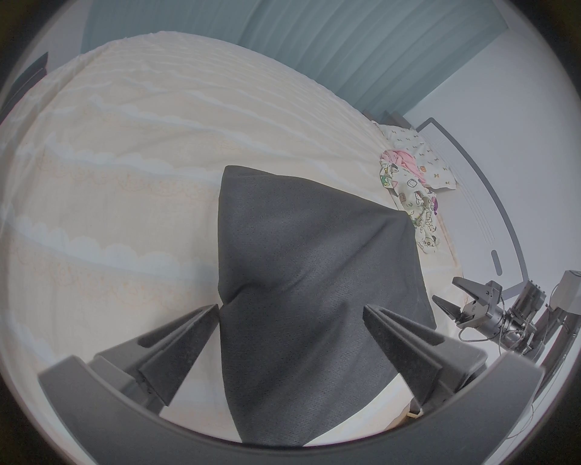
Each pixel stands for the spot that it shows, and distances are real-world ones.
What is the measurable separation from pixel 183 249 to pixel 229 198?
0.05 m

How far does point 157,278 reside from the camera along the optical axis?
7.6cm

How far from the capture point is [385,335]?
0.06 metres

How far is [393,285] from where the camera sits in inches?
6.60

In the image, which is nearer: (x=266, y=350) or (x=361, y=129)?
(x=266, y=350)

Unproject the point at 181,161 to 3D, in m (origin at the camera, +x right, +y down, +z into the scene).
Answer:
(-0.094, -0.062, 0.113)

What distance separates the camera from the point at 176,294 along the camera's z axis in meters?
0.08

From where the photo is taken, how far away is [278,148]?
18.7 cm

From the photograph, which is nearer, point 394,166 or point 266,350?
point 266,350

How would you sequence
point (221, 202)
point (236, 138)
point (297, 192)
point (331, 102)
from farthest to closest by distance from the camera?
point (331, 102)
point (236, 138)
point (297, 192)
point (221, 202)

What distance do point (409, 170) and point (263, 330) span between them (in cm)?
62.1

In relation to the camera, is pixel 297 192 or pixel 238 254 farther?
pixel 297 192

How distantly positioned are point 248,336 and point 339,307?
0.07m

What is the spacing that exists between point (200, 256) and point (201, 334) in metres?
0.05

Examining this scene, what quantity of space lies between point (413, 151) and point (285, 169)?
1206 millimetres

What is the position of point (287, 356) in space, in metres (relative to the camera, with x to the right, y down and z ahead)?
(-0.001, 0.075, 0.081)

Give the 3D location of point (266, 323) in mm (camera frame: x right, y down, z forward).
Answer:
(-13, 54, 85)

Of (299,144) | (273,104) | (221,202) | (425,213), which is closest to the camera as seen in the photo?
(221,202)

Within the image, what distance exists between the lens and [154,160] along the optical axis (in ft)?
0.33

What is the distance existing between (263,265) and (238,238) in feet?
0.07

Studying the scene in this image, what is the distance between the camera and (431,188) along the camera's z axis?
73.3 centimetres

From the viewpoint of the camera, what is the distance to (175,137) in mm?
118

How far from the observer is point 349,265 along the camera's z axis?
138mm
